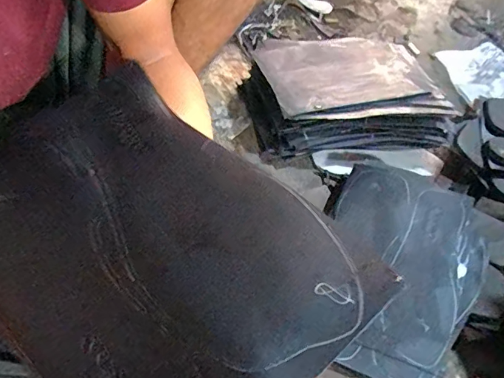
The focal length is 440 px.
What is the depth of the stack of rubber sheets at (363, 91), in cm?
75.0
